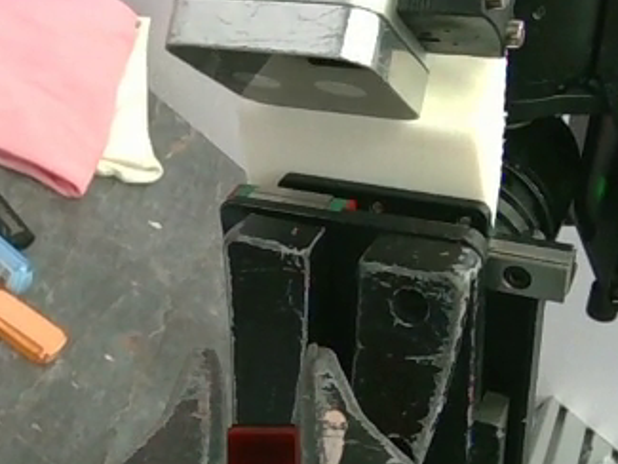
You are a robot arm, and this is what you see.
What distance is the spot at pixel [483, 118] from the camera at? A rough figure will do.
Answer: about 165 millimeters
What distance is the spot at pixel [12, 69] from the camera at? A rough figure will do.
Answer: about 540 millimeters
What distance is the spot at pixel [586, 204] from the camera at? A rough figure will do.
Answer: about 239 millimeters
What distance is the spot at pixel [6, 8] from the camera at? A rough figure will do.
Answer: about 567 millimeters
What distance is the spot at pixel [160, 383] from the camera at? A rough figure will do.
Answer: about 459 millimeters
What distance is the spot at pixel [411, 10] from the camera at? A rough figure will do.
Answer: about 145 millimeters
